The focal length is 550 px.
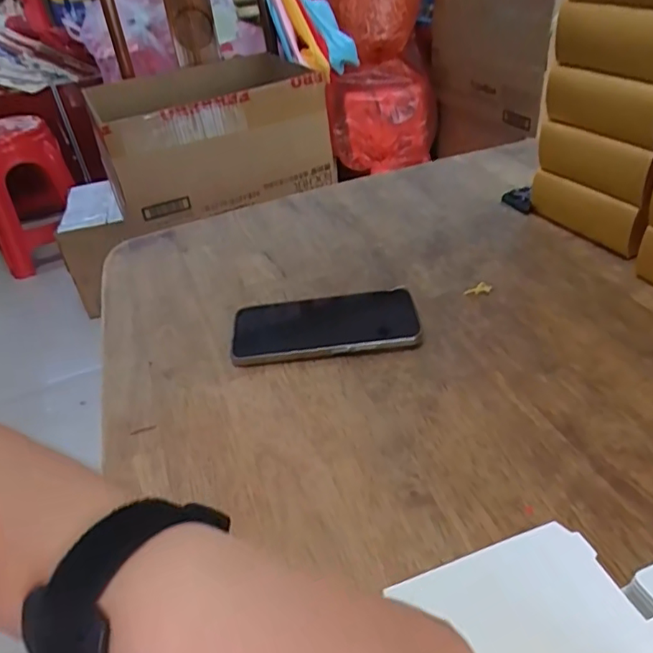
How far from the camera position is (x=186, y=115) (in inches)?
41.96

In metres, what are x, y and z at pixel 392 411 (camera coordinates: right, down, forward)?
(0.049, 0.063, 0.408)

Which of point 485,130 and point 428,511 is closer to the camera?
point 428,511

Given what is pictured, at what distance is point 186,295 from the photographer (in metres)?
0.575

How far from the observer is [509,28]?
1.420 metres

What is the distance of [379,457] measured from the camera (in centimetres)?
37.6

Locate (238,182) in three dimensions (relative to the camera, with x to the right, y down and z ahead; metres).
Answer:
(-0.190, -0.311, 1.197)

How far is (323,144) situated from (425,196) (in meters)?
0.621

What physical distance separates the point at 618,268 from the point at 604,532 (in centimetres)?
29.8

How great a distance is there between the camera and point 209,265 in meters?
0.605

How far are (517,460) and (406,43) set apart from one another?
5.124ft

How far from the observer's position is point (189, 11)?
1326 millimetres

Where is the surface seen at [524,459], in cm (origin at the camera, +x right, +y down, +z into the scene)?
(13.0, 8.7, 36.4)

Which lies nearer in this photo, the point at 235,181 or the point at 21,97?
the point at 235,181

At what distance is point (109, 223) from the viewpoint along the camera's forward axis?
1650 millimetres

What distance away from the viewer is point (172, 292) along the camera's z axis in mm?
578

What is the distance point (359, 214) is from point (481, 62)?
1121 mm

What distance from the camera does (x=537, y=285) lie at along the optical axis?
521 mm

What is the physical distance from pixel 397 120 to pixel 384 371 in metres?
1.349

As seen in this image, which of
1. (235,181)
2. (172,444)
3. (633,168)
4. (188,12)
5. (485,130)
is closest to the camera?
(172,444)

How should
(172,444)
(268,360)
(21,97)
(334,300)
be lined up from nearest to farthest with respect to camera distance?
(172,444), (268,360), (334,300), (21,97)

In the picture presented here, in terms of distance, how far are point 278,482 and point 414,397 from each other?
4.79 inches
